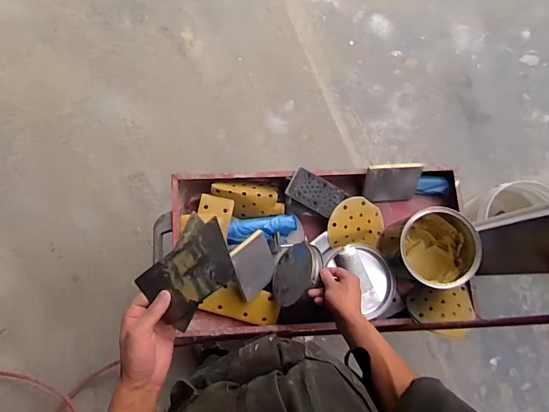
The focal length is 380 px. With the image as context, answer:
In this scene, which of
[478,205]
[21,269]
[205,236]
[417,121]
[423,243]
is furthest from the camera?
[417,121]

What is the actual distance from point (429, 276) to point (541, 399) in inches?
41.49

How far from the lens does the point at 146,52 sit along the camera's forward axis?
5.307 ft

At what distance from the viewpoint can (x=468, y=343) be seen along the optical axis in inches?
58.96

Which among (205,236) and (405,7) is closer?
(205,236)

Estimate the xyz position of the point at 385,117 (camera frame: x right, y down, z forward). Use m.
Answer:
(0.462, -0.369, 1.624)

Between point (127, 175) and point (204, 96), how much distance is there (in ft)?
1.515

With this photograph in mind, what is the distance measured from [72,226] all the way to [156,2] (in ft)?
3.431

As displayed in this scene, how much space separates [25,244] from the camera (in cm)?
145.4

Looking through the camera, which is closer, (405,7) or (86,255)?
(86,255)

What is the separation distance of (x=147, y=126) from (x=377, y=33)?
1063 millimetres

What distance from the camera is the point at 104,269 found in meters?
1.521

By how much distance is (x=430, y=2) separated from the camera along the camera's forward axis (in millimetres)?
1633

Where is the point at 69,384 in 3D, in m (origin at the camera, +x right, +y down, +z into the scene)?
(-0.753, 0.657, 1.370)

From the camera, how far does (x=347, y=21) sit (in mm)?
1689

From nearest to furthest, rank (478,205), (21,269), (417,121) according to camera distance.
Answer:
(478,205) < (21,269) < (417,121)

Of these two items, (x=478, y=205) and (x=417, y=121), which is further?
(x=417, y=121)

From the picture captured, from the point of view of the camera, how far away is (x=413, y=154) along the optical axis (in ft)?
5.379

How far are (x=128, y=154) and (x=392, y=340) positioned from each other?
124.9cm

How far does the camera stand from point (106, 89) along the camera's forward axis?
1.556 meters

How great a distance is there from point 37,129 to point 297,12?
1225 millimetres

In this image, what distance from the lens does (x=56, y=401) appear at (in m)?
1.257

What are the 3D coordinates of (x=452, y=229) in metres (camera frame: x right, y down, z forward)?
(0.372, 0.049, 0.820)
